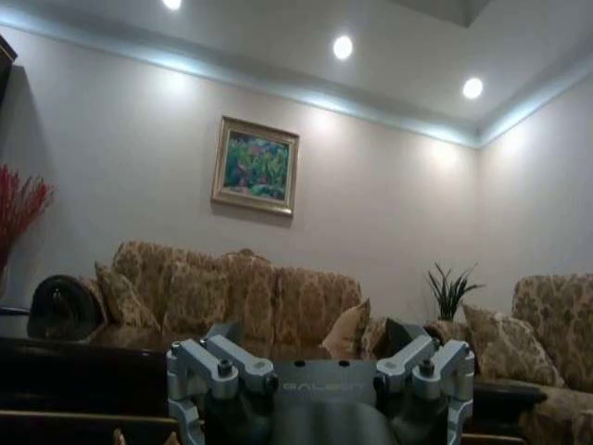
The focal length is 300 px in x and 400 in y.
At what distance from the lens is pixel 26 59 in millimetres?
2577

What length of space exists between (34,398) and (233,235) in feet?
7.064

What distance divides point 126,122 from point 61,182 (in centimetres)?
63.7

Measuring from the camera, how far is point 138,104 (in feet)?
8.958

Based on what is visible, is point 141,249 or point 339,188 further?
point 339,188

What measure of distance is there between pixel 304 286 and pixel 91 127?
213.5 cm

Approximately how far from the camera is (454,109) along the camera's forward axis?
333.0 centimetres

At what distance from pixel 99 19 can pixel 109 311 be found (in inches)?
85.98

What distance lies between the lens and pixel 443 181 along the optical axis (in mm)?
3314

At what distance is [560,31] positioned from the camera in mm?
2421

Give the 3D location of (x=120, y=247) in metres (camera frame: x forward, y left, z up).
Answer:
(2.270, 1.361, -0.113)

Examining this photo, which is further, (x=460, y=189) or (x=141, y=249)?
(x=460, y=189)

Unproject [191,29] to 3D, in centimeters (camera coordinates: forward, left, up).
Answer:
(275.4, 99.7, 138.0)

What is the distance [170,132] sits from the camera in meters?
2.753

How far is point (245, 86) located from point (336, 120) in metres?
0.979

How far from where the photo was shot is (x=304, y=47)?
2.809 metres

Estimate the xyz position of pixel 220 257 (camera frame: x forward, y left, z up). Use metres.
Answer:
(2.485, 0.648, -0.186)

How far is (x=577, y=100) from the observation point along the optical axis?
8.114 ft

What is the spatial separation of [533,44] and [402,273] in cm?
187.6

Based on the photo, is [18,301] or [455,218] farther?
[455,218]

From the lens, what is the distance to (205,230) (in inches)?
105.64
